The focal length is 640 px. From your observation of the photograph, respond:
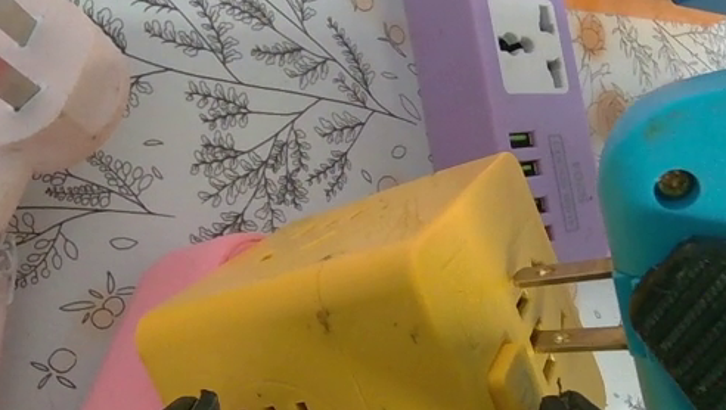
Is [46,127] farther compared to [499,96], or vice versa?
[499,96]

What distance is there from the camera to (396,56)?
220 mm

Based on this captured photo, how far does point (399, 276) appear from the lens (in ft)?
0.27

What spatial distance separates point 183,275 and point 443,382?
7.8 centimetres

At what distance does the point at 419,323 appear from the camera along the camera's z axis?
0.08 meters

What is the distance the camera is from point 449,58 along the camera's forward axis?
21.1cm

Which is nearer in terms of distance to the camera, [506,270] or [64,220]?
[506,270]

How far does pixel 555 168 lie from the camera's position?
21.3 centimetres

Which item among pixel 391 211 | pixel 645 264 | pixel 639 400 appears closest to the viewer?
pixel 645 264

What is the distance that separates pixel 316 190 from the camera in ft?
0.64

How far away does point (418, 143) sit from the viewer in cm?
22.1

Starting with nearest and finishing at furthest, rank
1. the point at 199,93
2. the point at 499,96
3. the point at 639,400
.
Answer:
the point at 199,93 < the point at 499,96 < the point at 639,400

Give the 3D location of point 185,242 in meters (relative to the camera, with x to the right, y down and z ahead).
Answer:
(-0.047, 0.010, 0.169)

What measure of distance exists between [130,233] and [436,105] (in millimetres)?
110

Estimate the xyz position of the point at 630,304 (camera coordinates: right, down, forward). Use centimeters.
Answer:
(3.8, 1.4, 8.9)

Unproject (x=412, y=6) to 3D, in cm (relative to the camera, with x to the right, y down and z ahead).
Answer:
(1.7, -6.9, 22.2)

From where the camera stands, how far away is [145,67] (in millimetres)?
170

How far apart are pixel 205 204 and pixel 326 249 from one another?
85mm

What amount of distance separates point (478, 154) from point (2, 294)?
13.8cm

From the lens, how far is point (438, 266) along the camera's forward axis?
8.8 centimetres

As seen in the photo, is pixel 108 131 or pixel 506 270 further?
pixel 108 131

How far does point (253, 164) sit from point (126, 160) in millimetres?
36

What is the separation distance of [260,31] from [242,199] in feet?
0.17
